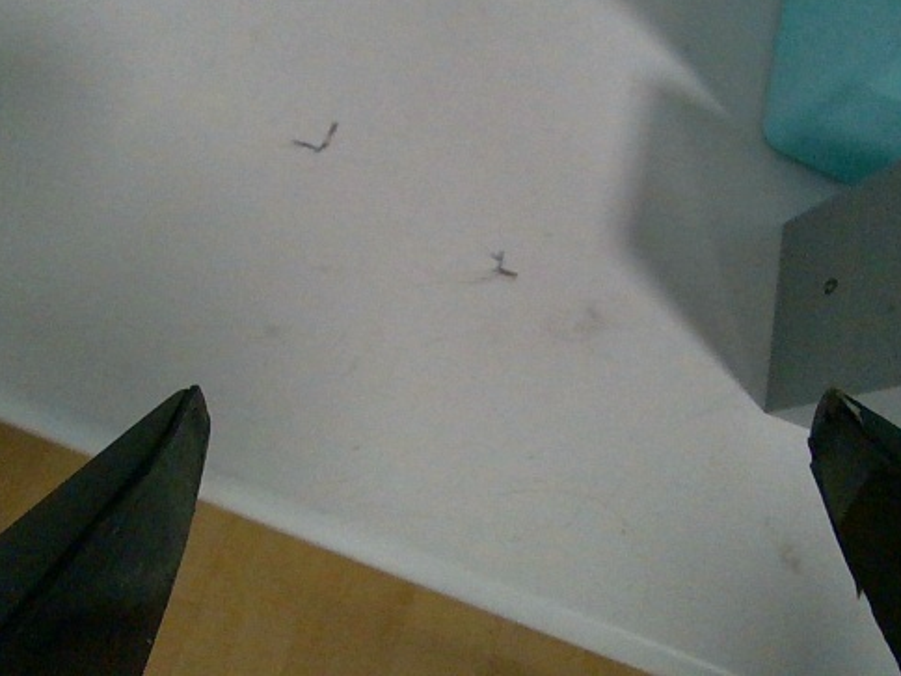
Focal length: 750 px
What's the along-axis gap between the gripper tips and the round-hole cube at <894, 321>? 12.5 centimeters
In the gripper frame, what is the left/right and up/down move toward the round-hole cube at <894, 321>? 14.9 centimeters to the right, 7.9 centimeters down
